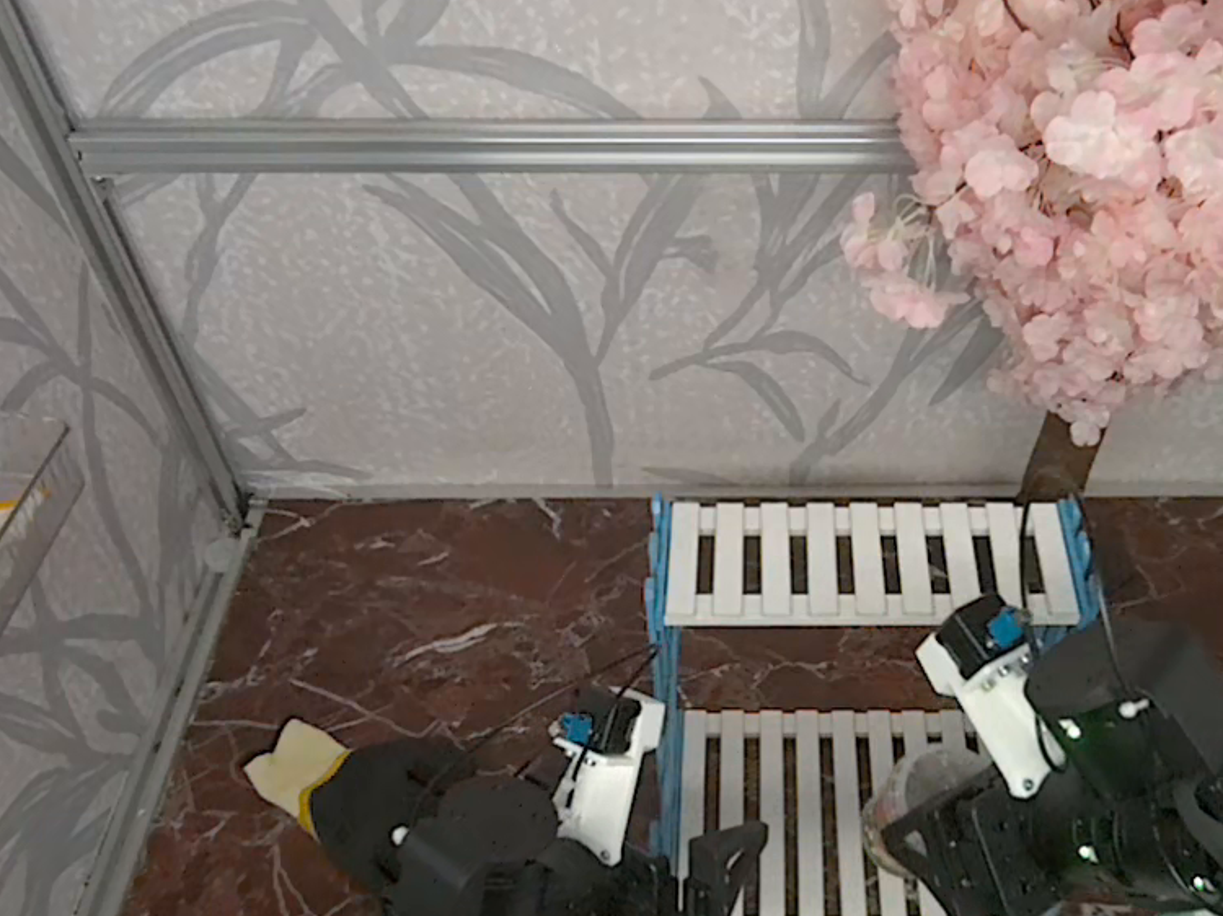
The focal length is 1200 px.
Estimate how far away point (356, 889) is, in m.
0.951
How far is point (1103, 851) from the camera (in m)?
0.522
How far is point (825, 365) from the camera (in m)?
1.161
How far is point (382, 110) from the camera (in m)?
0.956
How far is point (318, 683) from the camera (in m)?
1.090
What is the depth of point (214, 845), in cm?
98.5
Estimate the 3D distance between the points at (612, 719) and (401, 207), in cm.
60.6
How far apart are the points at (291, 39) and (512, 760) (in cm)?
59.6
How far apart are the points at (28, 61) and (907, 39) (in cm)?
64.9
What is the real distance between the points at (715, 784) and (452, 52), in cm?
61.3
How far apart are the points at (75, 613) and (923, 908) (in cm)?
74.4
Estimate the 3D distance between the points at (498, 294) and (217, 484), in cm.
37.6
